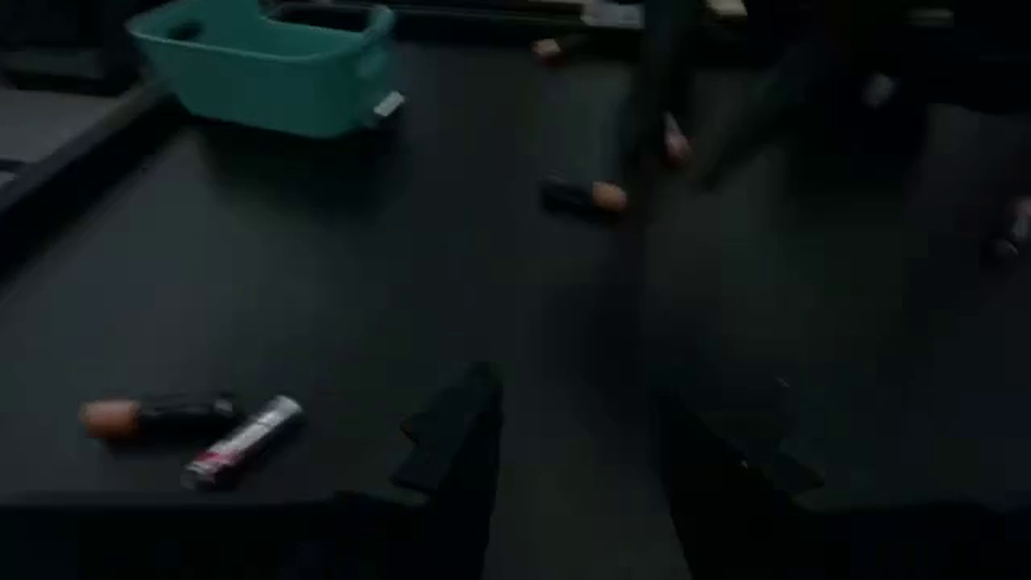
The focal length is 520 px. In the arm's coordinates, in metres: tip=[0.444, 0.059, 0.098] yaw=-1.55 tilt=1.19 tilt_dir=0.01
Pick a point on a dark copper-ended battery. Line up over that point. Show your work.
Dark copper-ended battery: at (161, 414)
Where the gripper would land: (543, 557)
Error right in the image ≈ -0.142 m
Error up in the image ≈ 0.044 m
Image right, in the arm's axes = (cos(yaw), sin(yaw)) = (cos(-1.55), sin(-1.55)) = (0.021, -1.000)
Image up, in the arm's axes = (-sin(yaw), cos(yaw)) = (1.000, 0.021)
Move = error right · image right + error up · image up = -0.142 · (0.021, -1.000) + 0.044 · (1.000, 0.021) = (0.041, 0.143) m
Goal = tip + move = (0.444, 0.059) + (0.041, 0.143) = (0.485, 0.202) m
Distance to move = √(0.041² + 0.143²) = 0.149 m
Lined up before moving (within 0.02 m)? 0.149 ≥ 0.02, so no
